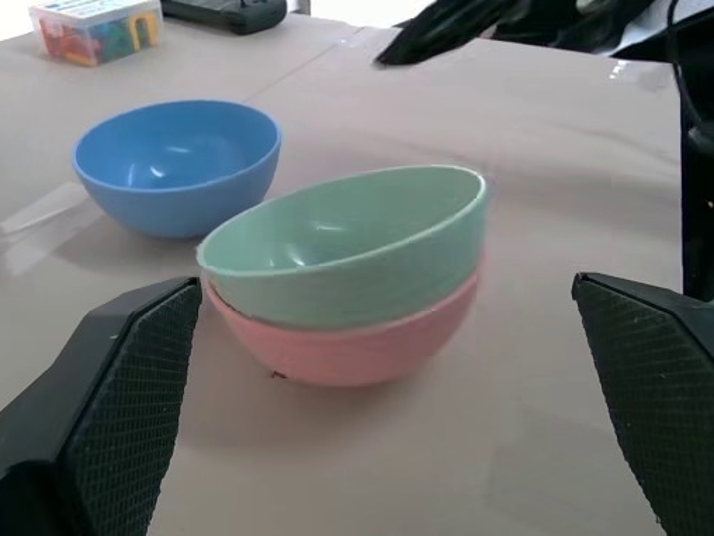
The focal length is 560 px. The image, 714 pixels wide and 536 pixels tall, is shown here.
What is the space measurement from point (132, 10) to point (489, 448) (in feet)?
2.131

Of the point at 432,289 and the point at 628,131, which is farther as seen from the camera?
the point at 628,131

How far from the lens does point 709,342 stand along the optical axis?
2.72 inches

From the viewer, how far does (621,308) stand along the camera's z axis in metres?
0.088

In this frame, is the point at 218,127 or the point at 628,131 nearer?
the point at 218,127

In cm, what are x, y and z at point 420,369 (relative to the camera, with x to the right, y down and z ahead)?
(3.1, 4.9, 27.4)

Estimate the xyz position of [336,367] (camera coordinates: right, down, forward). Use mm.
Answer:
(-8, 39, 221)

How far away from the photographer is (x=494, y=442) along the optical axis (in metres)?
0.244

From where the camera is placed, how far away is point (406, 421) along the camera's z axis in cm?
25.2

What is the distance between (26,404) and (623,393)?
0.274 feet

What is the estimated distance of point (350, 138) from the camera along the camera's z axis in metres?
0.471

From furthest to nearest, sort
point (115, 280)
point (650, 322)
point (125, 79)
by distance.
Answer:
point (125, 79)
point (115, 280)
point (650, 322)

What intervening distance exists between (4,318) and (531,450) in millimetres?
285

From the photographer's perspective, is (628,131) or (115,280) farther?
(628,131)

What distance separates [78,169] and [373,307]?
227 mm

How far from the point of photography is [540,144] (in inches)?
18.50

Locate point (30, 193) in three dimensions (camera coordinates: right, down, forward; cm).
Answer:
(-24.7, -5.6, 40.9)

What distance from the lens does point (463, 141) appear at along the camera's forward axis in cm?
47.2

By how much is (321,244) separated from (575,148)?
273 millimetres

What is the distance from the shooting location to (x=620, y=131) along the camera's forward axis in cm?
49.1

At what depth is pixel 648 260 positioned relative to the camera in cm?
34.6

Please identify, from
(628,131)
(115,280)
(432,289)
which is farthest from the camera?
(628,131)

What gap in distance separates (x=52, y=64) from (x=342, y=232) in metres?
0.532
